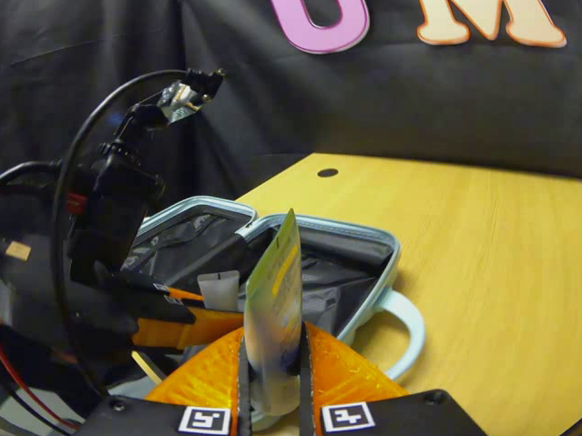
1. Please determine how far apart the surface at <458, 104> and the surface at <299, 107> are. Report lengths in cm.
45.6
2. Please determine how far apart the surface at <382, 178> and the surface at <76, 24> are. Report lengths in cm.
118.6
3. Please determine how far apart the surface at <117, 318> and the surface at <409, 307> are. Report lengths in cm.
27.8
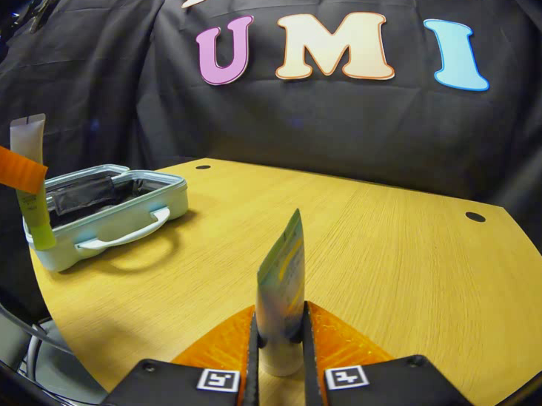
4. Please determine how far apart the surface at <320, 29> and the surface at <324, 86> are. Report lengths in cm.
23.1
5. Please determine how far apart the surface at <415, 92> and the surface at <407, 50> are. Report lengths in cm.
15.5
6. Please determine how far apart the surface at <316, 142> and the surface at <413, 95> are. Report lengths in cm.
34.9
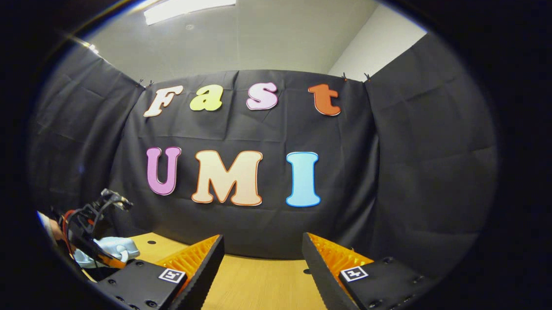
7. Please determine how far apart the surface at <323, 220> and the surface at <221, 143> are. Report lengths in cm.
18.0
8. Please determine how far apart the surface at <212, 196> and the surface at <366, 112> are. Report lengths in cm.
28.8
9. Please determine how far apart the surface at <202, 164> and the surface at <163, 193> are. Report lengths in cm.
8.1
